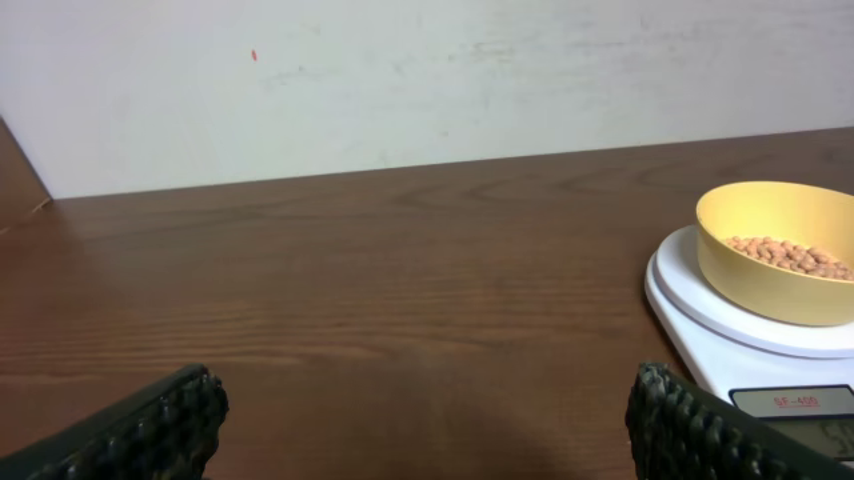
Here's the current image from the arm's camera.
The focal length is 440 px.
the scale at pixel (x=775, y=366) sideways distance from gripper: right 21 centimeters
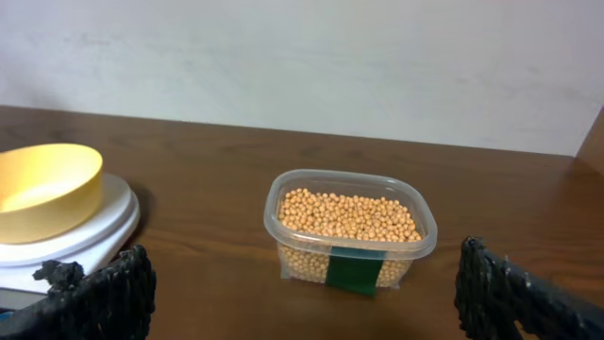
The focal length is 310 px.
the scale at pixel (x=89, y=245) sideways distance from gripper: left 20 centimeters
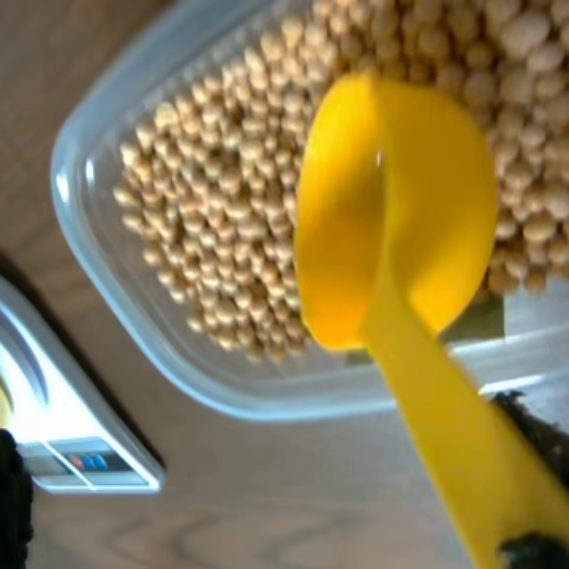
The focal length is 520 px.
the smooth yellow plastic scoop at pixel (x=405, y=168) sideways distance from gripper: right 3 centimeters
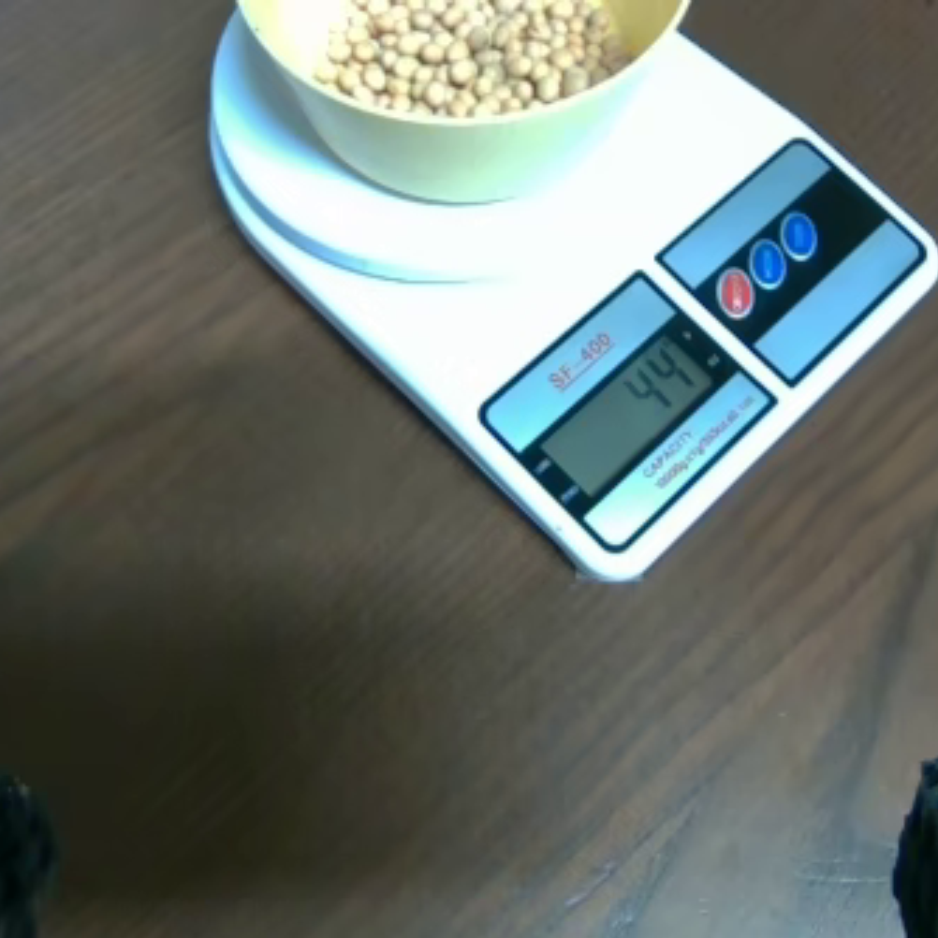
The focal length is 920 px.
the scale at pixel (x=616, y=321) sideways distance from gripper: right 4 centimeters
